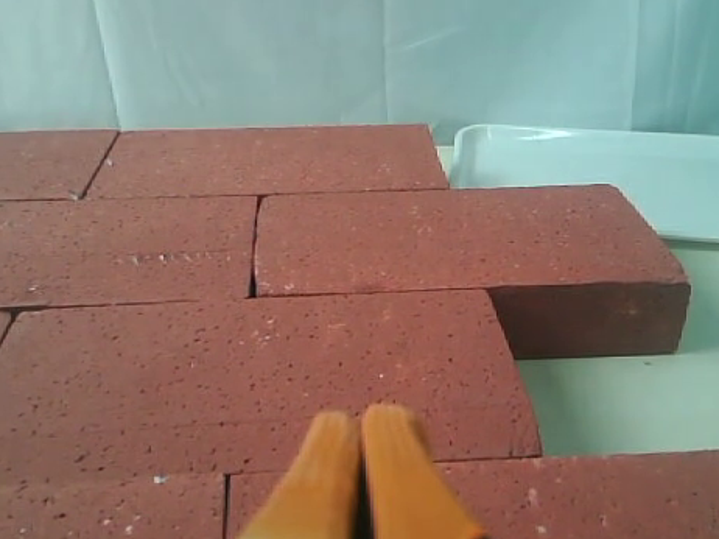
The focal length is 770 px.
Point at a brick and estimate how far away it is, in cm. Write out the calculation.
Pixel: (582, 281)
Endpoints: (258, 282), (681, 268)
Apparent size = sqrt((681 - 258)^2 + (282 - 268)^2) = 423 px
Real size ≈ 23.0 cm
Depth = focal length * real size / apparent size = 770 * 23.0 / 423 = 41.9 cm
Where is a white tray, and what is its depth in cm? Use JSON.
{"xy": [701, 187], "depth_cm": 61.9}
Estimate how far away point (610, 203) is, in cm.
48.7
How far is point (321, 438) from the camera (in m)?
0.104
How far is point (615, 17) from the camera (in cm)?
68.1
